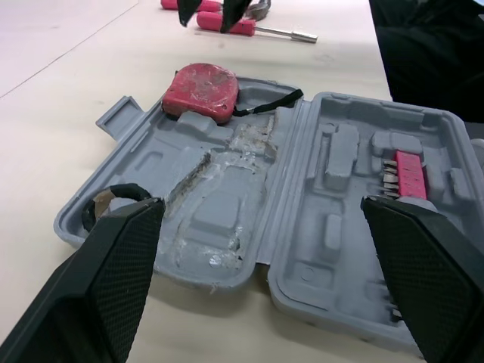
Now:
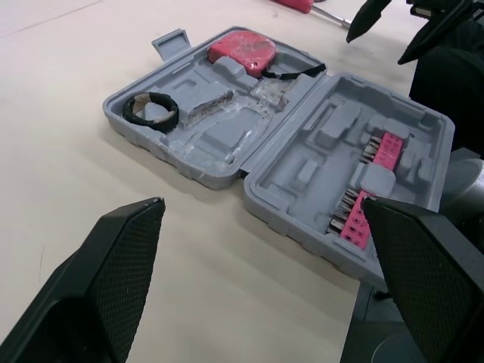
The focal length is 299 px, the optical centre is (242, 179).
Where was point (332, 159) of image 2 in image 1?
[350, 202]
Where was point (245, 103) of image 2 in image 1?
[227, 161]
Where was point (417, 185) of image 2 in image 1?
[459, 206]
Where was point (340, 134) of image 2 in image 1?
[351, 170]
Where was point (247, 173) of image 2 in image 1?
[268, 266]
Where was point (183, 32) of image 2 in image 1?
[130, 98]
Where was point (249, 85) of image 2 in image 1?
[225, 138]
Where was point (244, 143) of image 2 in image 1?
[244, 214]
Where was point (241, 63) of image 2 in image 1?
[207, 114]
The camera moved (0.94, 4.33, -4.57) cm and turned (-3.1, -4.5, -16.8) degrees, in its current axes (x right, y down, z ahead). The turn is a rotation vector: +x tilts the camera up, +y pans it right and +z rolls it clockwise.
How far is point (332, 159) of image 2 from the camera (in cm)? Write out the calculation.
Same point in image 1: (350, 202)
Lens distortion: small
Without the rotation = (350, 202) rotated by (3.1, 4.5, 16.8) degrees = (367, 221)
Parallax in y = 221 - 159 = 62 px
Pixels from centre = 221 - 179 = 42 px
Depth = (focal length × move down - pixels from centre × move ahead) / parallax = (299 × 4.33 - 42 × (-4.57)) / 62 = (1294.67 - (-191.94)) / 62 = 1486.61 / 62 = 24.0 cm
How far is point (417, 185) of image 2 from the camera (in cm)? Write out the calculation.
Same point in image 1: (459, 206)
Lens distortion: small
Without the rotation = (459, 206) rotated by (3.1, 4.5, 16.8) degrees = (478, 259)
Parallax in y = 259 - 185 = 74 px
Pixels from centre = 259 - 179 = 80 px
Depth = (focal length × move down - pixels from centre × move ahead) / parallax = (299 × 4.33 - 80 × (-4.57)) / 74 = (1294.67 - (-365.6)) / 74 = 1660.27 / 74 = 22.4 cm
